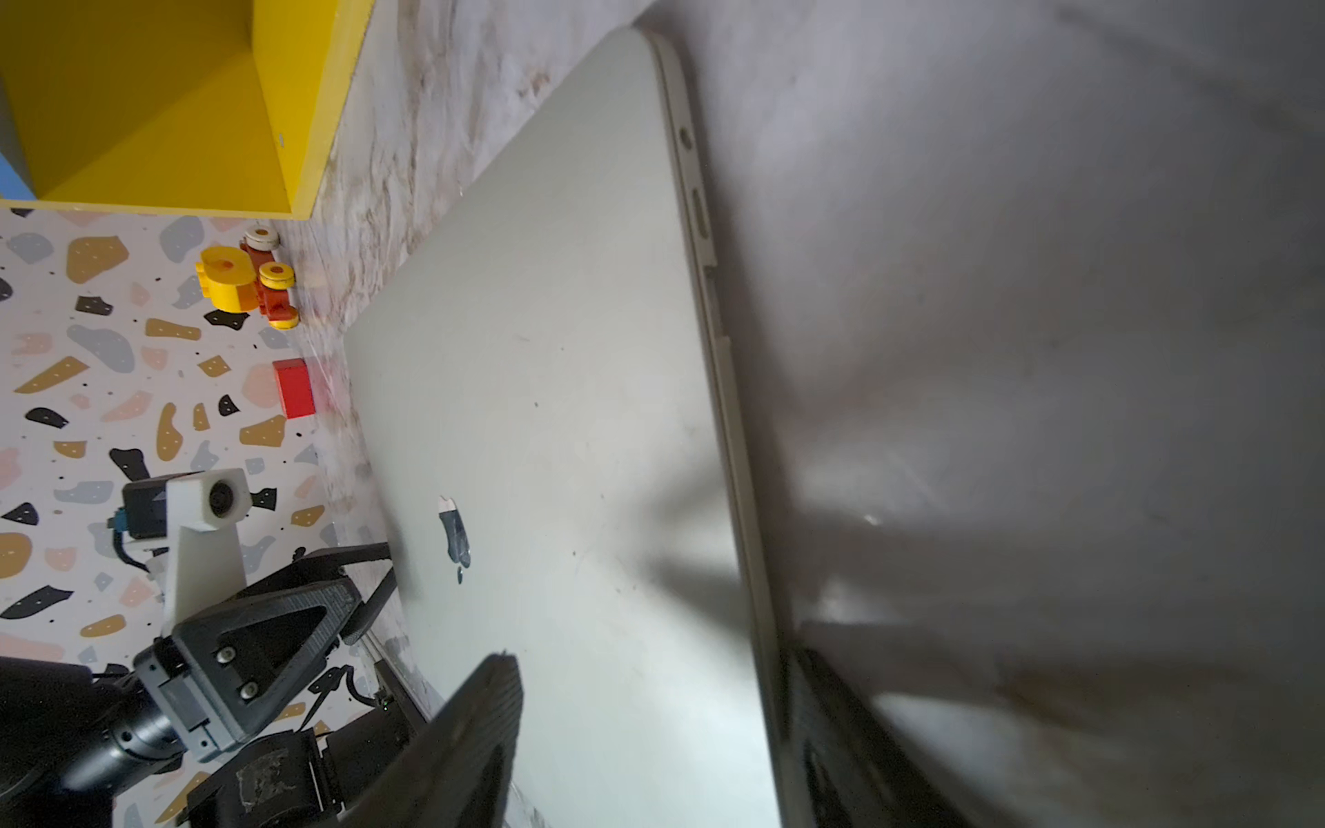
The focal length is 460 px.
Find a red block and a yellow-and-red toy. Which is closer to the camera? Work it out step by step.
Red block: at (292, 369), depth ≈ 52.8 cm
Yellow-and-red toy: at (246, 283), depth ≈ 45.7 cm
Depths: 45.7 < 52.8
Closer to the camera: yellow-and-red toy
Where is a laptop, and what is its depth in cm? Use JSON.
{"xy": [540, 352], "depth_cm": 13.2}
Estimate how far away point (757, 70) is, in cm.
7.7
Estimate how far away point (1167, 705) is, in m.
0.058
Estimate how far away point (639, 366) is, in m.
0.104
